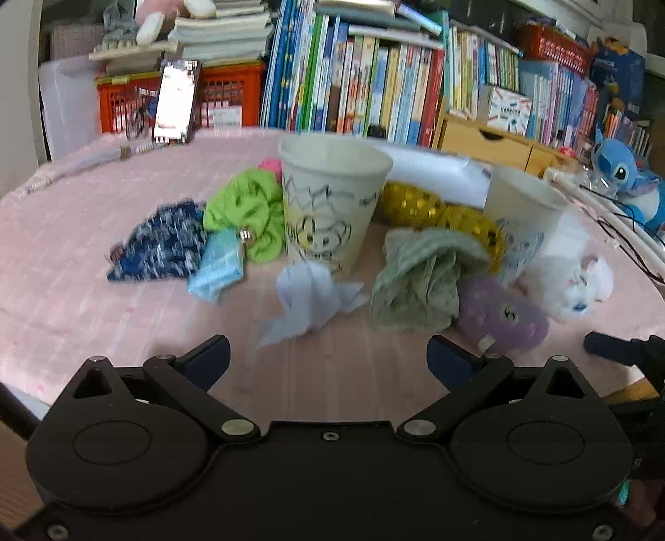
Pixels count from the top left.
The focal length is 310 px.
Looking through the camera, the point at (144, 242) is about 187 millimetres away.
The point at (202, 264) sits 193 millimetres from the camera.
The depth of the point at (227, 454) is 51 millimetres.
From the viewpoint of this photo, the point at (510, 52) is 521 millimetres away.
